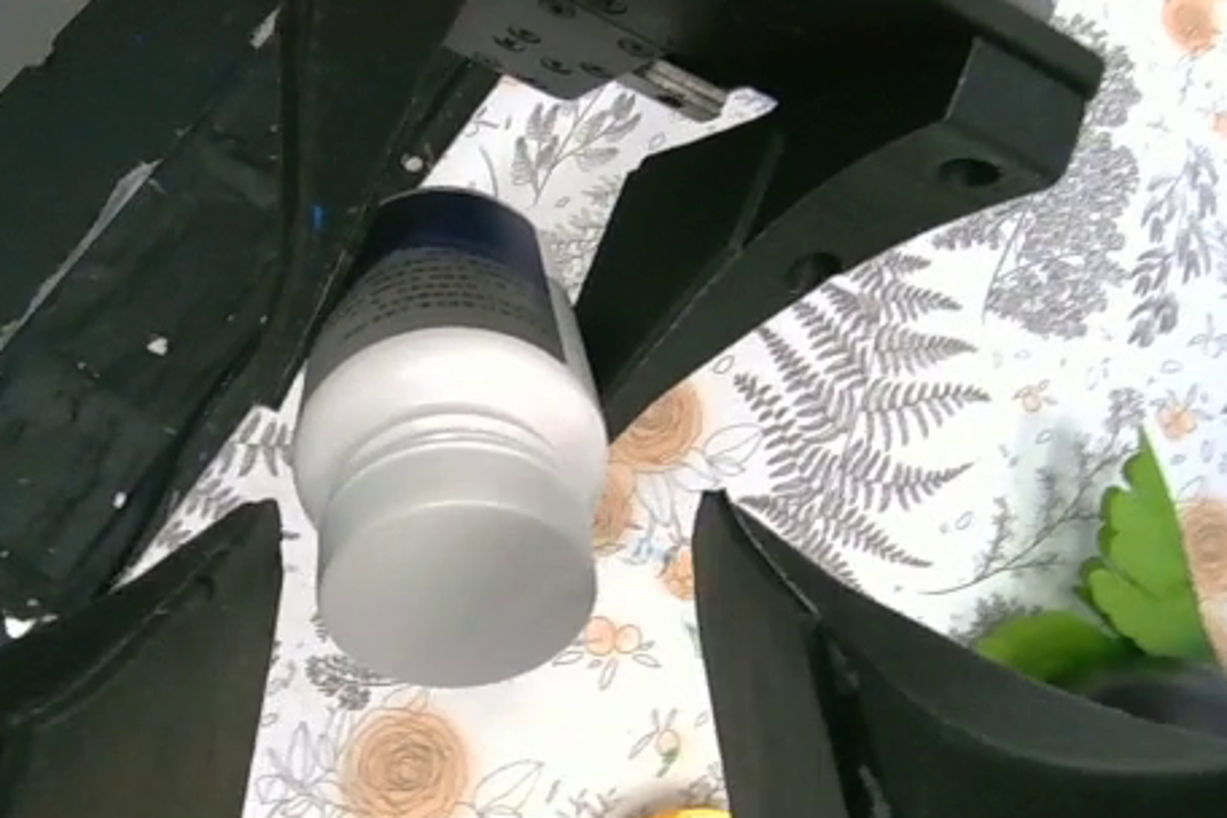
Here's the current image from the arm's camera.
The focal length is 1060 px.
**Question:** The white cap seen at 453,547 width in centimetres? Format: JSON
**Answer:** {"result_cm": 3.7}

**Question:** Am I right that the white pill bottle seen at 453,426 is wider than 2 cm? Format: JSON
**Answer:** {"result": true}

**Question:** Distance between the white pill bottle seen at 453,426 and the white cap seen at 453,547 please
In centimetres, please. Format: JSON
**Answer:** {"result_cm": 1.7}

